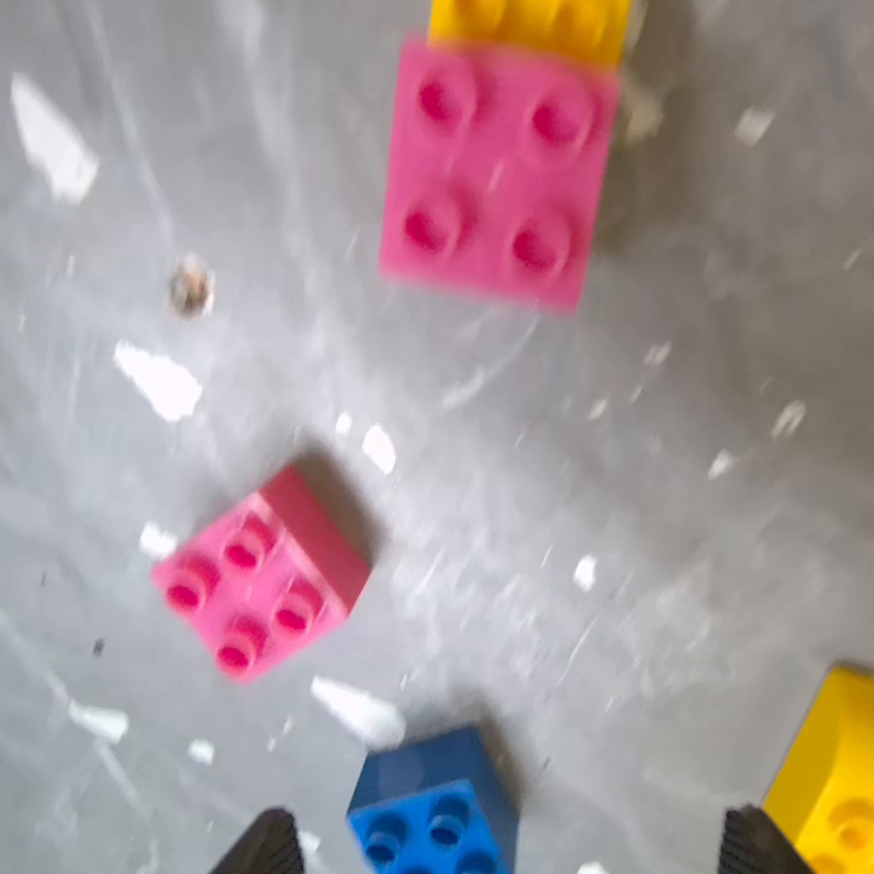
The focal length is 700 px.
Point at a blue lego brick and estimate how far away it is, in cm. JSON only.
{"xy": [430, 815], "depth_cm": 16.4}
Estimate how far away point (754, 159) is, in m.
0.14
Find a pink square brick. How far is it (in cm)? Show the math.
Position in the image: (500, 117)
Edge pixels: (391, 154), (600, 192)
Size in the image = √((600 − 391)² + (192 − 154)²) = 212 px
Actual size ≈ 3.2 cm
Distance = focal length × actual size / size in the image = 700 × 3.2 / 212 = 10.6 cm
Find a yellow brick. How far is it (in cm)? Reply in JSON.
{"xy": [872, 789], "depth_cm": 15.4}
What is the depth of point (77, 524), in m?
0.17
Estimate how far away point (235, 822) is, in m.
0.20
